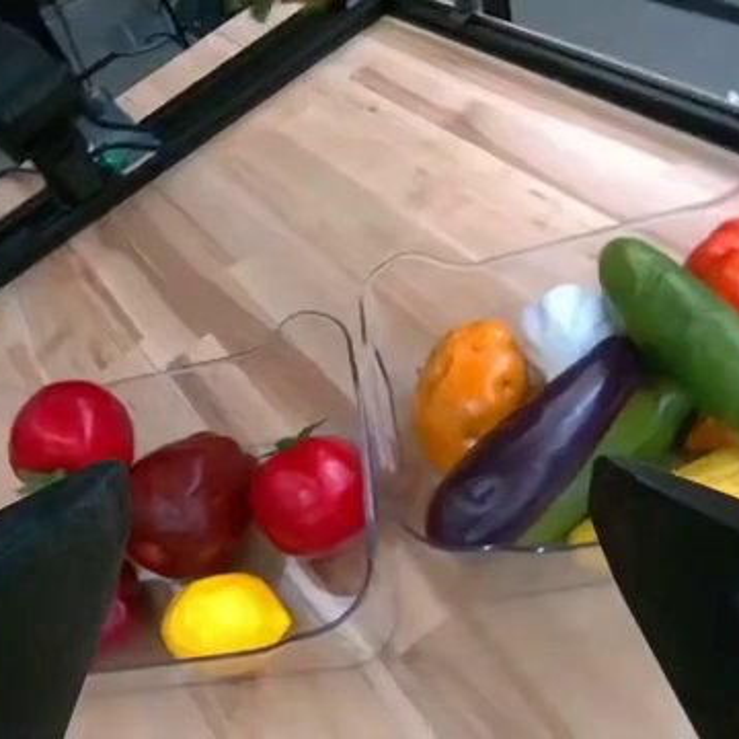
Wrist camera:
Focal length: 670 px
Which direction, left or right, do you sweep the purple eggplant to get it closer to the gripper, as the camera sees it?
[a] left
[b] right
a
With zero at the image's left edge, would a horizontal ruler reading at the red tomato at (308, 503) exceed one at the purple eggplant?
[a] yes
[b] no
b
